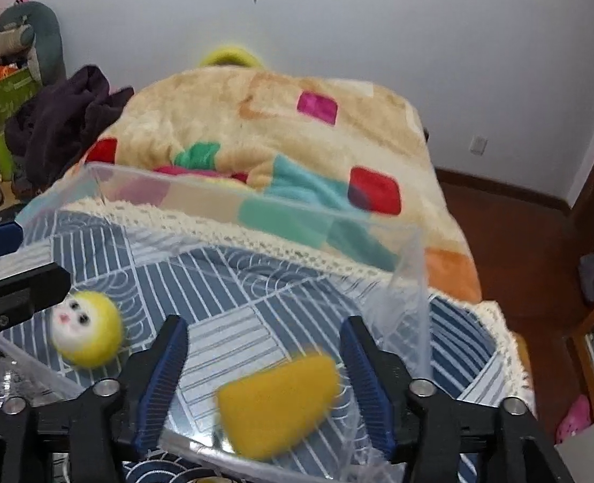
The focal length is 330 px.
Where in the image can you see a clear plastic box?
[405,263]

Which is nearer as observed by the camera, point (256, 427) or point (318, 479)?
point (318, 479)

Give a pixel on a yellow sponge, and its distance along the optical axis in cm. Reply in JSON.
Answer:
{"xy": [276, 405], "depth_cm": 14.2}

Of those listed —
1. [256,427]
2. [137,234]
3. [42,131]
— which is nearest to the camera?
[256,427]

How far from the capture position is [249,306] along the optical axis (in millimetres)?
234

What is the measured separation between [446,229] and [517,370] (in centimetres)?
27.0

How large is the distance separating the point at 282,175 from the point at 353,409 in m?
0.346

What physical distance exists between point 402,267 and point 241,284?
0.389 ft

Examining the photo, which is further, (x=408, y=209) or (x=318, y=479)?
(x=408, y=209)

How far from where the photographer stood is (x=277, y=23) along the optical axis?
1180mm

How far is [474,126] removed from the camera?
1.433 metres

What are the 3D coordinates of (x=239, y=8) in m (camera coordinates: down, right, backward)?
(-0.984, -0.215, -1.133)

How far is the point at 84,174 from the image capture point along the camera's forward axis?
0.704 feet

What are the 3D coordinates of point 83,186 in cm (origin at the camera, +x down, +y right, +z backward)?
(-4.4, -16.5, -21.7)

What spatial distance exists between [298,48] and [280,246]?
1.283 m

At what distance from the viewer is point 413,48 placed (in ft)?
3.985

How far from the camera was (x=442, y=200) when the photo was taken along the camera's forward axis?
0.555 m

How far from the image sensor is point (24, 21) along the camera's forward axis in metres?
0.907

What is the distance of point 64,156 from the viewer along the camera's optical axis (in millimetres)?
563
